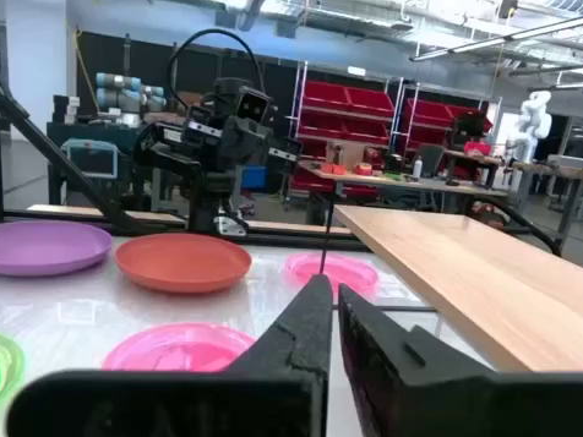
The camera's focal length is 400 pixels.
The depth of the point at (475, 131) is 417 cm.
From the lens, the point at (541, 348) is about 21 cm away.
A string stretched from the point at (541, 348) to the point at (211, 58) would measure 428 cm.
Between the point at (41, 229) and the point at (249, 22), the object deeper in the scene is the point at (249, 22).
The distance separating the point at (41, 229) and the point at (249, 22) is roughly 456 cm.
